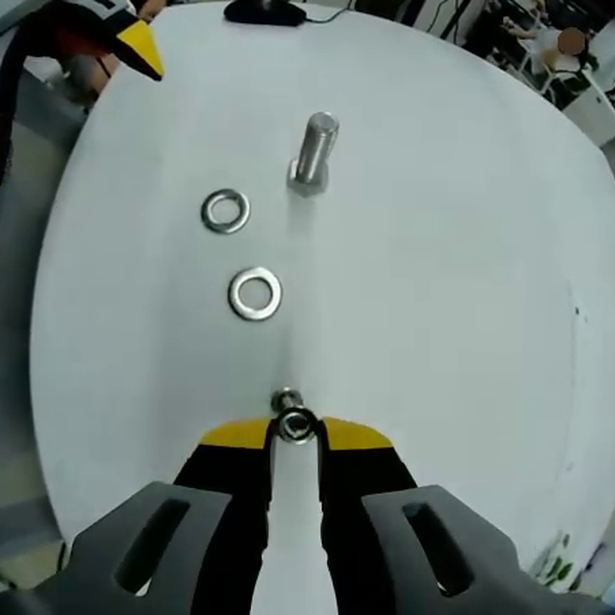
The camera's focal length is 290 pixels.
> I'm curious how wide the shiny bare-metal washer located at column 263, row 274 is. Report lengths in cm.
My estimate is 3.5 centimeters.
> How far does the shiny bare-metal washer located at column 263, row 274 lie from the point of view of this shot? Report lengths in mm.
Around 193 millimeters.
